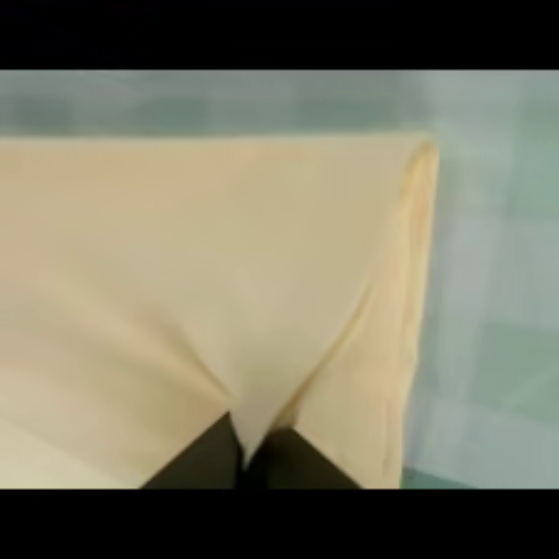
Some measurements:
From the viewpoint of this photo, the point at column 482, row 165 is 20 centimeters away.
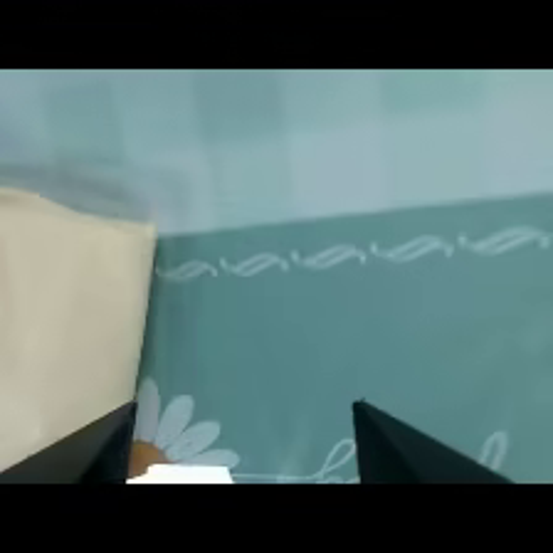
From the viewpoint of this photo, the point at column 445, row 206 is 24 centimeters away.
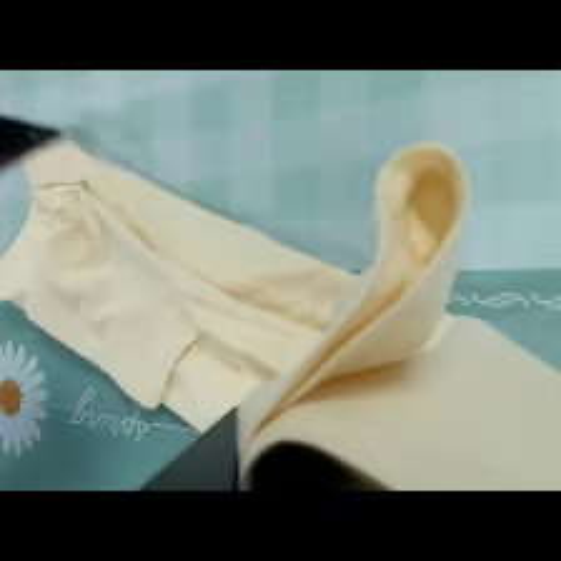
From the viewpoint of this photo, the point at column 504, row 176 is 36 centimeters away.
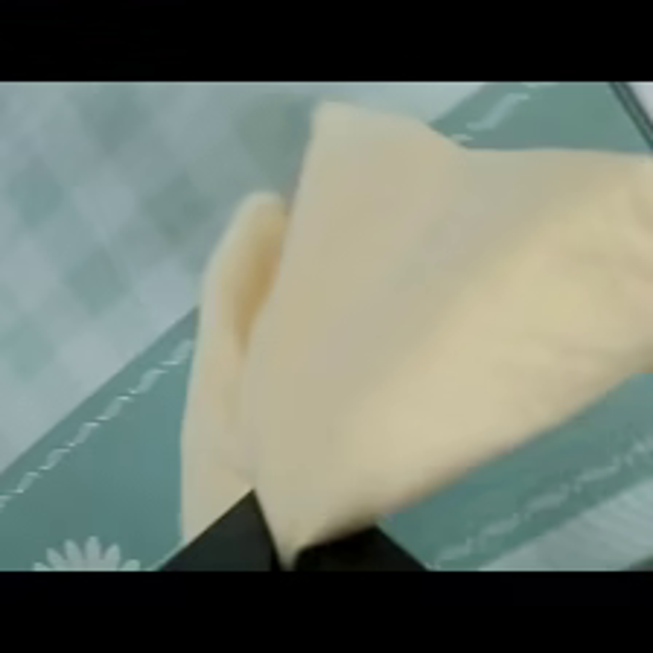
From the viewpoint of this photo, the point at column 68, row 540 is 55 centimeters away.
